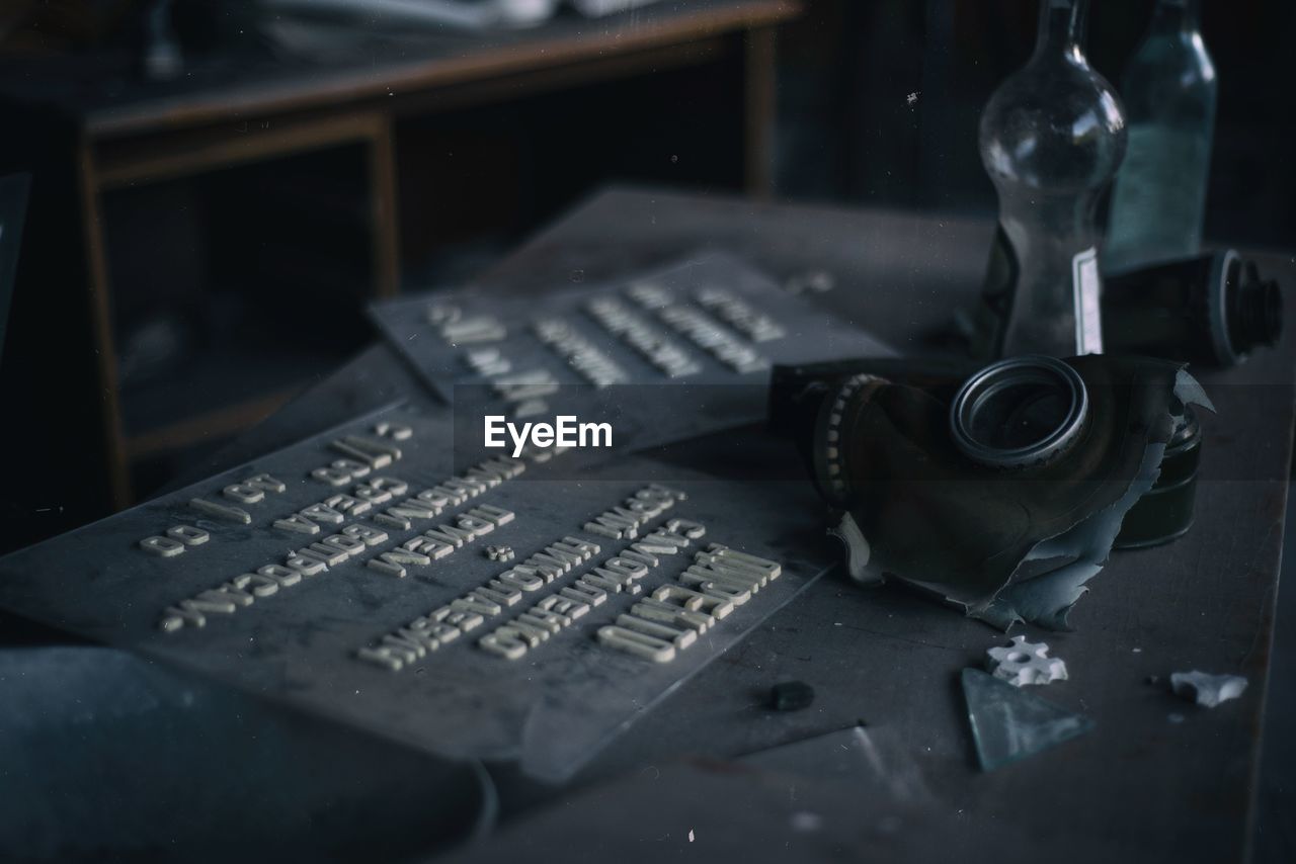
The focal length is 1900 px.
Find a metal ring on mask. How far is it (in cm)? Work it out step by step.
Pixel: (1013, 408)
Opposite edges: (950, 433), (1086, 391)
Span in pixels = sqrt((1086 - 950)^2 + (433 - 391)^2) = 142 px
Physical span: about 7.2 cm
Distance = focal length * physical span / span in pixels = 1900 * 7.2 / 142 = 96.3 cm
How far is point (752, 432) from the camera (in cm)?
112.1
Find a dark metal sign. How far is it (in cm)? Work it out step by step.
Pixel: (623, 349)
Opposite edges: (397, 349), (883, 345)
Span in pixels = sqrt((883 - 397)^2 + (349 - 345)^2) = 486 px
Physical span: about 31.5 cm
Distance = focal length * physical span / span in pixels = 1900 * 31.5 / 486 = 123.1 cm
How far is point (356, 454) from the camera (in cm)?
105.1
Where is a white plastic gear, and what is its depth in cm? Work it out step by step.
Pixel: (1024, 664)
Opposite edges: (985, 659), (1065, 669)
Span in pixels = sqrt((1065 - 985)^2 + (669 - 659)^2) = 81 px
Physical span: about 3.7 cm
Distance = focal length * physical span / span in pixels = 1900 * 3.7 / 81 = 86.8 cm
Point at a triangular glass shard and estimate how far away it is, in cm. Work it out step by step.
Pixel: (1014, 720)
Opposite edges: (968, 706), (1083, 733)
Span in pixels = sqrt((1083 - 968)^2 + (733 - 706)^2) = 118 px
Physical span: about 5.2 cm
Distance = focal length * physical span / span in pixels = 1900 * 5.2 / 118 = 83.7 cm
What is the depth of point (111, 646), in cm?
85.4
